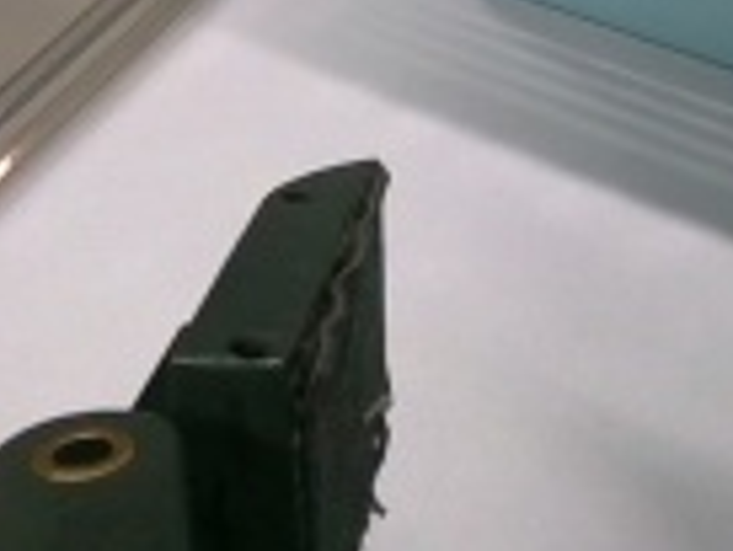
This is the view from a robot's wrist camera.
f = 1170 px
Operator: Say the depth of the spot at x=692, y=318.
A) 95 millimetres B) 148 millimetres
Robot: B)
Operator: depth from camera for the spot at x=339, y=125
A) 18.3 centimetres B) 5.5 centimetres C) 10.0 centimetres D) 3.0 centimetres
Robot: A)
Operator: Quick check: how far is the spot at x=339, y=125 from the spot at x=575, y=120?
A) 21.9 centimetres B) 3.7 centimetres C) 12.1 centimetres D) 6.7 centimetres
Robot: B)
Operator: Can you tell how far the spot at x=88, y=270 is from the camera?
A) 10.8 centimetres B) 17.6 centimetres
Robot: B)
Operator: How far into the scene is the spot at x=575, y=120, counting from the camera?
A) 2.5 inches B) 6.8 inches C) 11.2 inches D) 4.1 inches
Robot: B)
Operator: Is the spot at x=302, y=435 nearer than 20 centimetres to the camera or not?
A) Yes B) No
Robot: A)
